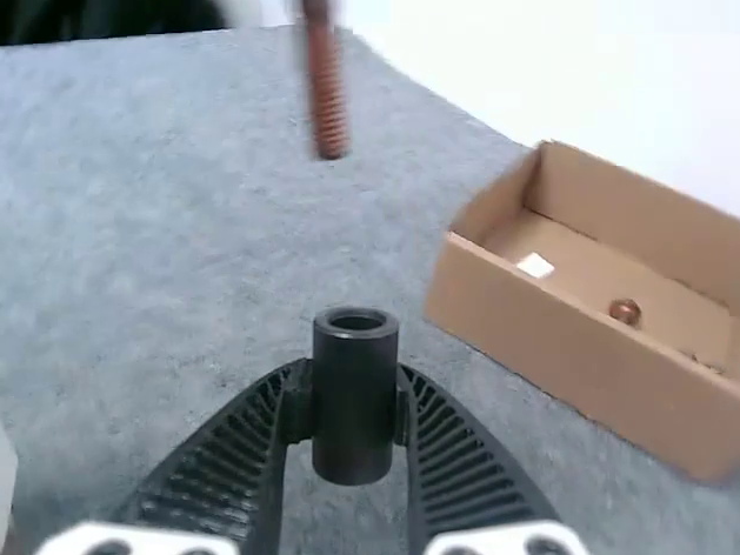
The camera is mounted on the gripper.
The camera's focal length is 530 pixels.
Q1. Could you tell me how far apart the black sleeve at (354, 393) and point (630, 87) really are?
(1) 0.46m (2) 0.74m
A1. 1

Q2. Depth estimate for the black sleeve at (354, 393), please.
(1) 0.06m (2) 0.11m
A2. 2

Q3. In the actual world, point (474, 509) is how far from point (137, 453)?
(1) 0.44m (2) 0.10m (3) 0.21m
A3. 3

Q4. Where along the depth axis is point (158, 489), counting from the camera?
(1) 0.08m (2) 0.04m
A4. 1

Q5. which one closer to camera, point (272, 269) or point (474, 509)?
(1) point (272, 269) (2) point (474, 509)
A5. 2

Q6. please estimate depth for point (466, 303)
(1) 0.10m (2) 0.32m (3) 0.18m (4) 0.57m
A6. 2

